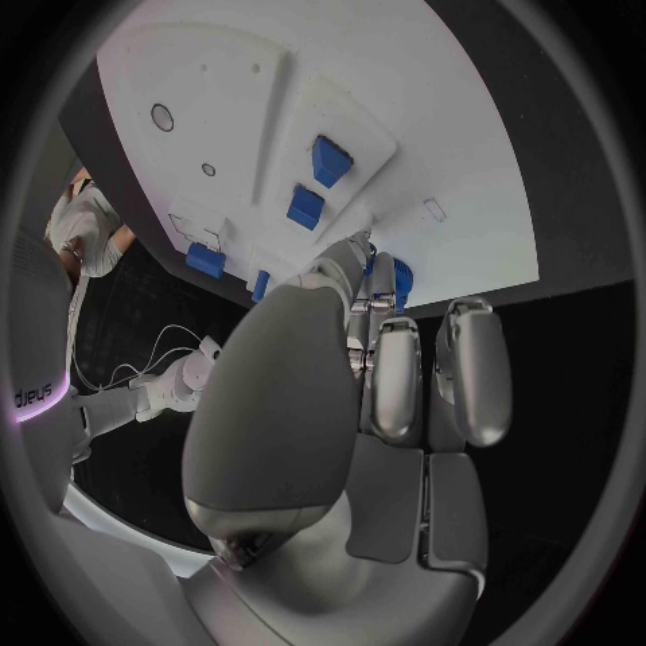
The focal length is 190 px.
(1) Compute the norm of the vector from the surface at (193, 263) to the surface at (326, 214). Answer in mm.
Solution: 227
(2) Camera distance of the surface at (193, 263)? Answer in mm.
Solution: 229
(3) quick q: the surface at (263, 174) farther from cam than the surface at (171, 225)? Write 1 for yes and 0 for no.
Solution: 0
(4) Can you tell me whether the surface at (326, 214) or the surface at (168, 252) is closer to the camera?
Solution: surface at (326, 214)
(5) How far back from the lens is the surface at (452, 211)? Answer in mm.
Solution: 97
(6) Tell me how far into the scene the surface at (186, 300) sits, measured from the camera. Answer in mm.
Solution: 962
